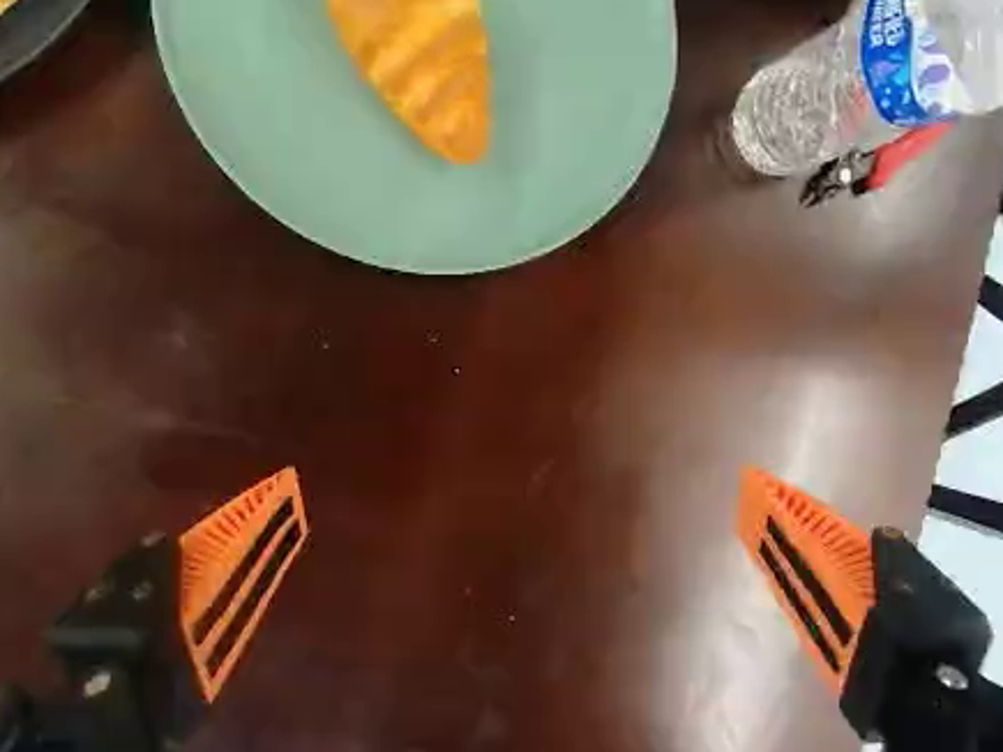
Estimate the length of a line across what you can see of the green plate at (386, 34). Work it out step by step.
Actual size ≈ 25.5 cm
Opposite edges: (157, 34), (674, 34)
Size in pixels = 674 - 157 = 517 px
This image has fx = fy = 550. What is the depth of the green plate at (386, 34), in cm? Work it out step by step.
Distance from the camera = focal length * actual size / size in pixels = 550 * 25.5 / 517 = 27.1 cm
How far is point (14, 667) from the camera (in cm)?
25.4
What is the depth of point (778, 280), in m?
0.334
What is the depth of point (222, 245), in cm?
27.2
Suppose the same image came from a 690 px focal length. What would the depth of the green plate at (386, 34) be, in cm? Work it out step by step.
Distance from the camera = focal length * actual size / size in pixels = 690 * 25.5 / 517 = 34.0 cm
